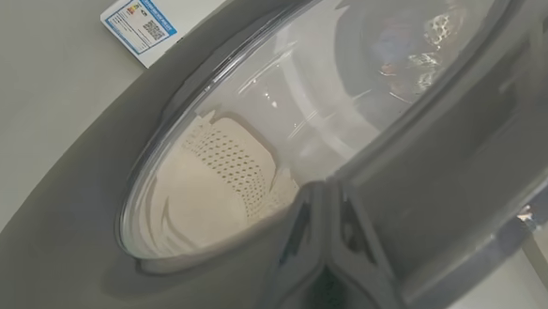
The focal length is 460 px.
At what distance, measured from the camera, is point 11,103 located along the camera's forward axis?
2.073 ft

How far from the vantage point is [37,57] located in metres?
0.666

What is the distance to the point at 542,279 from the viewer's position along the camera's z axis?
1.908 meters

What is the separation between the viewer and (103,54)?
2.401 ft

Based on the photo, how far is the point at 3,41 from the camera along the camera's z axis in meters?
0.641

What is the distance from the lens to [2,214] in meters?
0.598

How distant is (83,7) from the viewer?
726mm

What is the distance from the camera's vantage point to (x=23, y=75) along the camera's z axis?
0.648 m

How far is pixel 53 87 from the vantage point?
672mm
